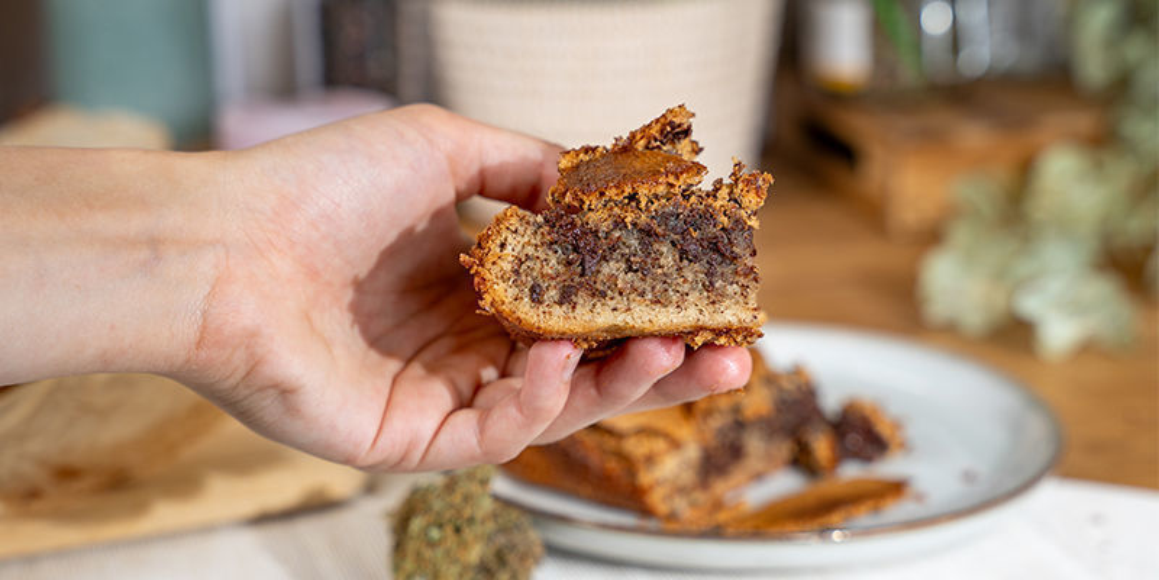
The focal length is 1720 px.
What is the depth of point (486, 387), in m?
0.523
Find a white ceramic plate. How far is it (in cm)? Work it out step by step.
Pixel: (938, 464)
Endpoints: (546, 538), (1046, 412)
Span in pixels = √((1046 - 546)² + (538 - 412)²) = 516 px
Actual span ≈ 18.6 cm
Depth = focal length · actual span / span in pixels = 1720 · 18.6 / 516 = 62.0 cm
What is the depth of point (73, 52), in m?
0.942
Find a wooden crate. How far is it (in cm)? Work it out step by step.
Pixel: (929, 142)
Endpoints: (781, 145), (1106, 122)
Span in pixels = √((1106 - 781)² + (145 - 122)²) = 326 px
Actual span ≈ 17.6 cm
Depth = focal length · actual span / span in pixels = 1720 · 17.6 / 326 = 92.9 cm
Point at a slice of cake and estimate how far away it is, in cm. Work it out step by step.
Pixel: (701, 450)
Endpoints: (510, 473), (884, 415)
Span in pixels = √((884 - 510)² + (473 - 415)²) = 378 px
Actual span ≈ 13.2 cm
Depth = focal length · actual span / span in pixels = 1720 · 13.2 / 378 = 60.1 cm
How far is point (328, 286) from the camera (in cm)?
52.4
